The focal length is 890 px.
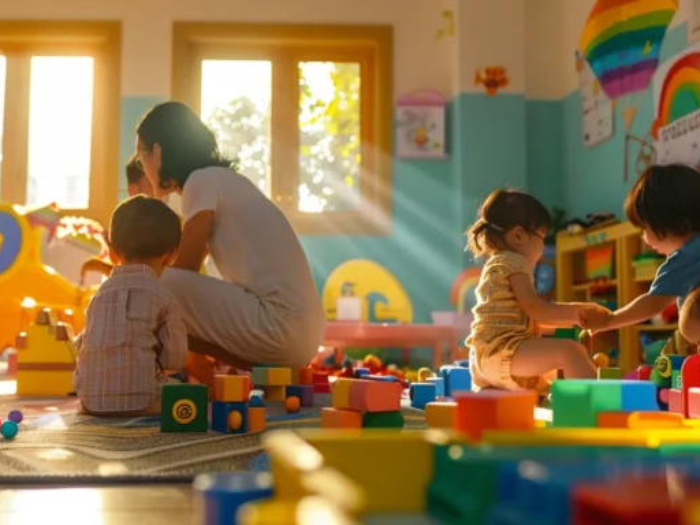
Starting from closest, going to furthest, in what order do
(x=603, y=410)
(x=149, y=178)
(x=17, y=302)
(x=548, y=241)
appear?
(x=603, y=410) < (x=149, y=178) < (x=17, y=302) < (x=548, y=241)

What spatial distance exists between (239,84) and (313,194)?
849mm

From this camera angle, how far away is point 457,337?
15.3 ft

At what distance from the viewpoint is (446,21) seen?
5553 mm

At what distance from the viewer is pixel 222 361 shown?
7.98 ft

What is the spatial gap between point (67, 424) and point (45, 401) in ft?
2.73

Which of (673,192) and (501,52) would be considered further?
(501,52)

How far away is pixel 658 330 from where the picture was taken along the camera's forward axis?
3914mm

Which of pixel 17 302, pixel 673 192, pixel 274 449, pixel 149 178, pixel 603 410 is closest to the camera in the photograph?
pixel 274 449

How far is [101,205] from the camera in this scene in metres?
5.42

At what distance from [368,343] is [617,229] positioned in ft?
4.17

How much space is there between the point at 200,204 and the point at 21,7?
381cm

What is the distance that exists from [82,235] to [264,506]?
400 centimetres

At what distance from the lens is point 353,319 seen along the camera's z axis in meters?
4.69

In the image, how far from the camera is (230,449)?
1.39 meters

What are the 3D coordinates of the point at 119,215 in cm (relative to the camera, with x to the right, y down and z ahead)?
(-55, -11, 211)

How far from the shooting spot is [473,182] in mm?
5356

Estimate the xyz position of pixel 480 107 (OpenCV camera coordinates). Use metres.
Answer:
(0.79, -0.94, 5.35)

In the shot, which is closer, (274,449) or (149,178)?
(274,449)

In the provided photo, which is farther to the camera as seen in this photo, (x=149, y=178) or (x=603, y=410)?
(x=149, y=178)

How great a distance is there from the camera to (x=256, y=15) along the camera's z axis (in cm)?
553

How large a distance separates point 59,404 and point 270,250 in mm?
728

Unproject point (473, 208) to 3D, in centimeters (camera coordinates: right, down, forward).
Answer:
(74, -32, 530)
